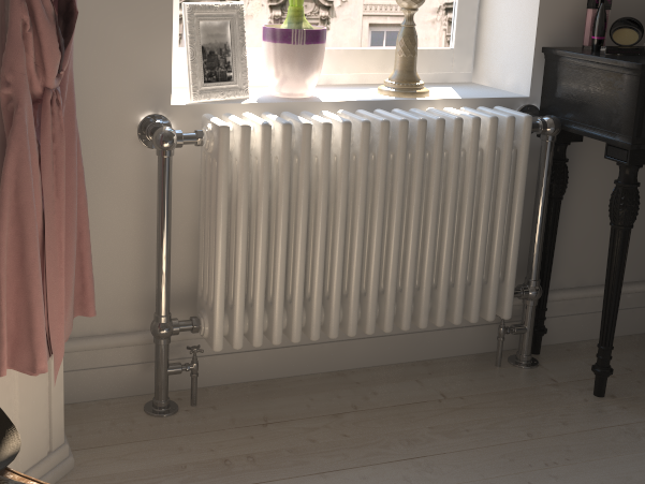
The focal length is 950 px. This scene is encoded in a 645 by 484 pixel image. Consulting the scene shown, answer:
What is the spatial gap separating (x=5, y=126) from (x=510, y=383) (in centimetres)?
147

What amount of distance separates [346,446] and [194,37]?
3.17 feet

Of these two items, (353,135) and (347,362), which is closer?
(353,135)

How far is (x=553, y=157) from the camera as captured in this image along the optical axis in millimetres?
2483

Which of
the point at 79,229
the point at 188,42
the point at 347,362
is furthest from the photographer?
the point at 347,362

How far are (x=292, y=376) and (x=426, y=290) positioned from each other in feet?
1.33

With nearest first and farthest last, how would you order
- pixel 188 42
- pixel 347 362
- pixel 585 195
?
1. pixel 188 42
2. pixel 347 362
3. pixel 585 195

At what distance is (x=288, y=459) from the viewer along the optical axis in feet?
6.65

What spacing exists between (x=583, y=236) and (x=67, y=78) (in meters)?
1.57

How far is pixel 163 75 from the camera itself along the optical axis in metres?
2.06

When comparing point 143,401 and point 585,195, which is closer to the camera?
point 143,401

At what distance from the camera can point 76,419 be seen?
2122 millimetres

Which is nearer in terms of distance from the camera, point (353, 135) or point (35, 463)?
point (35, 463)

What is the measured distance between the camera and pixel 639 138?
2200 mm

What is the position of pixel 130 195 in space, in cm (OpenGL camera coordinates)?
(-43, 10, -211)

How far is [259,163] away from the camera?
2047 millimetres

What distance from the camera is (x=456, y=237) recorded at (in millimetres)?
2351

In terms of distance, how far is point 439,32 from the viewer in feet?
8.52

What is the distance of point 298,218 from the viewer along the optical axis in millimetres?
2120

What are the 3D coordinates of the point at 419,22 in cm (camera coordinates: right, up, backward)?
(26, 60, -256)

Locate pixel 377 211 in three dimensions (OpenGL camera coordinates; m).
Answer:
(0.12, 0.07, -2.19)

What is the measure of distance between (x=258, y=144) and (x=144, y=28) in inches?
13.9

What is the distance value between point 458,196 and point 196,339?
0.72m
